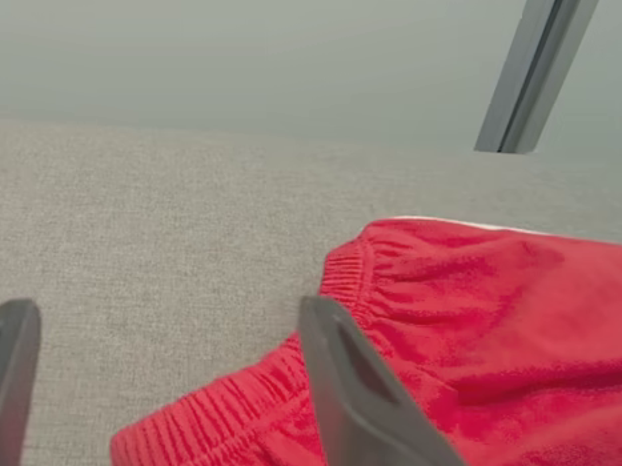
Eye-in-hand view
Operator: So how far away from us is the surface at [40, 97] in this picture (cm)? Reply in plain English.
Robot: From the viewpoint of this photo, the surface at [40, 97] is 64.6 cm away.
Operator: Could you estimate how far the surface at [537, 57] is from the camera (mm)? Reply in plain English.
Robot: In camera coordinates, the surface at [537, 57] has a depth of 748 mm.
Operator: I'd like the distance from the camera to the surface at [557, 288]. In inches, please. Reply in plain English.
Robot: Relative to the camera, the surface at [557, 288] sits at a depth of 8.5 in.
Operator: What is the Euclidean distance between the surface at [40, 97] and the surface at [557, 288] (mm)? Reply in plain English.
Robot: The vector from the surface at [40, 97] to the surface at [557, 288] has a length of 577 mm.
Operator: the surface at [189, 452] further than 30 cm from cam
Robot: No.
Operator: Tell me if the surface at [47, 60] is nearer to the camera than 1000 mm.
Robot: Yes.
